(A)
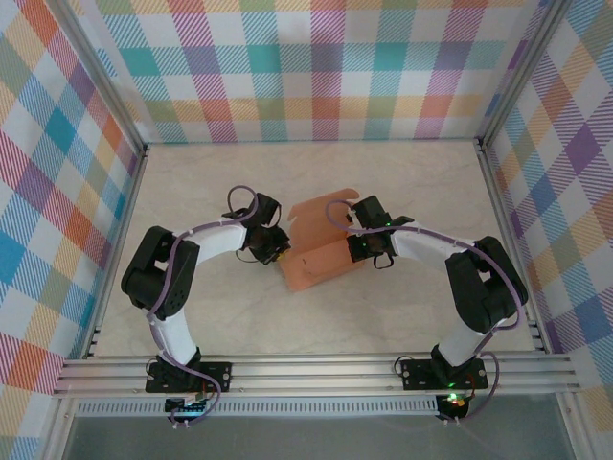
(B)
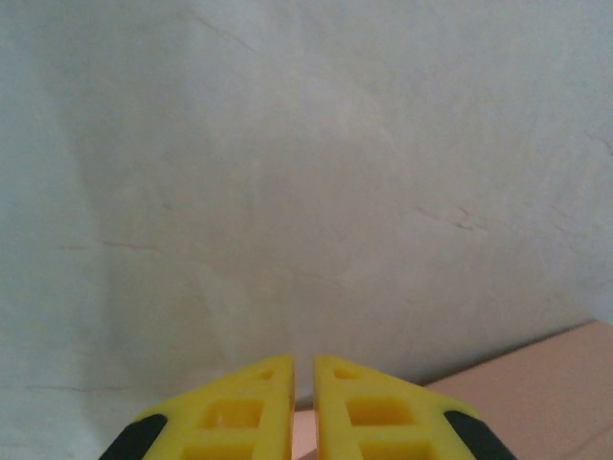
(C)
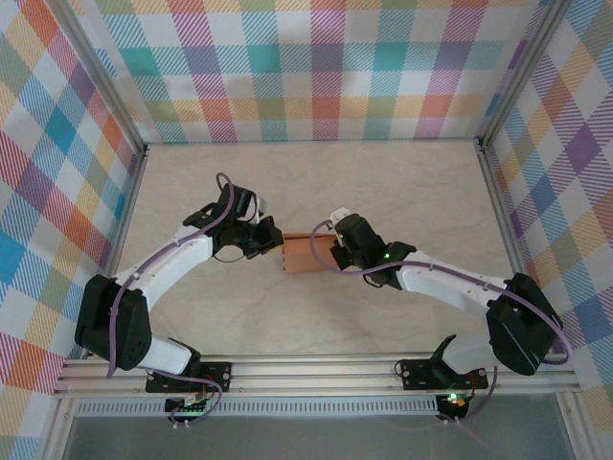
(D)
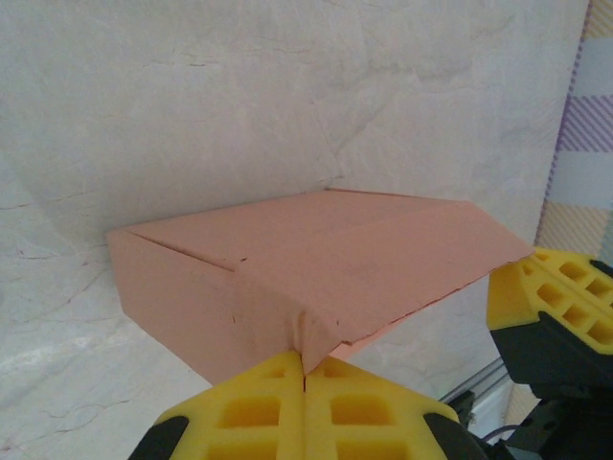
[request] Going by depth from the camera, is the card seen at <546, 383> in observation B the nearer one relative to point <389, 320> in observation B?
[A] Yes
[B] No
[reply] B
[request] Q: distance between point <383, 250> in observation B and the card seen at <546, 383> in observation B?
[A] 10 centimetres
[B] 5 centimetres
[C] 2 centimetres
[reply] A
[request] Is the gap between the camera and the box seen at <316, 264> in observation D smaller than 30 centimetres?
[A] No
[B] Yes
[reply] B
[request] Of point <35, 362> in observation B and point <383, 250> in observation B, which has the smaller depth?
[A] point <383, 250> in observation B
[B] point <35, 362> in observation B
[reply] B
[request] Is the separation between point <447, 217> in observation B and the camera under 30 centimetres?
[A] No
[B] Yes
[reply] B
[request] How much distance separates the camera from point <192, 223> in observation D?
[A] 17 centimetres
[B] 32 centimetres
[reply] A
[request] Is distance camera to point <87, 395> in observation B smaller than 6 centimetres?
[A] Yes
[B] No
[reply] B
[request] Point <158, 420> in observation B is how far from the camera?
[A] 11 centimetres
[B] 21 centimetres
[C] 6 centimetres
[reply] C
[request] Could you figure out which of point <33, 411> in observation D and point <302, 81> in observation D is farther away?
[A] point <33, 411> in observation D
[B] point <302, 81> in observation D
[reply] B
